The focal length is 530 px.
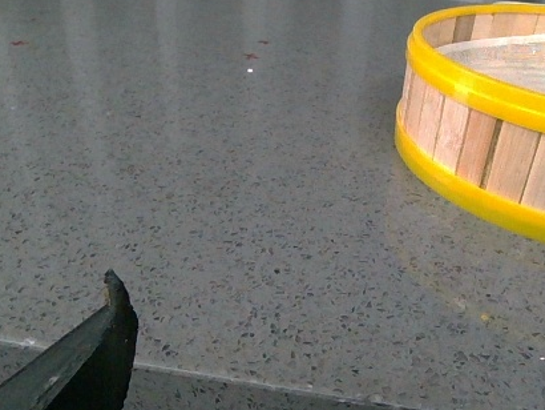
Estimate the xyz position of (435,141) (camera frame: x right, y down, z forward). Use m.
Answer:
(0.085, -0.033, 0.271)

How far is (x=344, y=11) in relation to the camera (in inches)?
25.85

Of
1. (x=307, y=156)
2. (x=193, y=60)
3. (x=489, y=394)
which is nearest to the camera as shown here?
(x=489, y=394)

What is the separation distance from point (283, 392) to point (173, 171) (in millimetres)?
156

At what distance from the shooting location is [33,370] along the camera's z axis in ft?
0.26

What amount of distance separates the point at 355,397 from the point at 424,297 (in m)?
0.06

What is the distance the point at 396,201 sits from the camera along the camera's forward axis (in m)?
0.27

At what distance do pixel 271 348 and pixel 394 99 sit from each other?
26.0 centimetres

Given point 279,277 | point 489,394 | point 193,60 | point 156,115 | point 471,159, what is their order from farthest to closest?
point 193,60
point 156,115
point 471,159
point 279,277
point 489,394

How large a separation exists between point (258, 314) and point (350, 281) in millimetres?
42

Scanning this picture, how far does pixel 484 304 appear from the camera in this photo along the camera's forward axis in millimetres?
206

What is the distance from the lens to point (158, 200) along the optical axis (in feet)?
0.88

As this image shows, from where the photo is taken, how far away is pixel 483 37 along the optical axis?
1.244ft

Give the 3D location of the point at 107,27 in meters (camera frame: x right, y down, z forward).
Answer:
(-0.169, -0.182, 0.553)

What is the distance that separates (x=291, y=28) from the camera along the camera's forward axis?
56.6 centimetres

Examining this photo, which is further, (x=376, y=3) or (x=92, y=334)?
(x=376, y=3)

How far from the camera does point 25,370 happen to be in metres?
0.08

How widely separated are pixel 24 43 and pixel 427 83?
1.293 ft

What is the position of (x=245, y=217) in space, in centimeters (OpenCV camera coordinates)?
(-1.3, 0.6, 25.6)

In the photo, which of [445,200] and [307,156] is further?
[307,156]

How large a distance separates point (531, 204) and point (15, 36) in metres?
0.48

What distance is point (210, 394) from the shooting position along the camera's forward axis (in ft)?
0.59
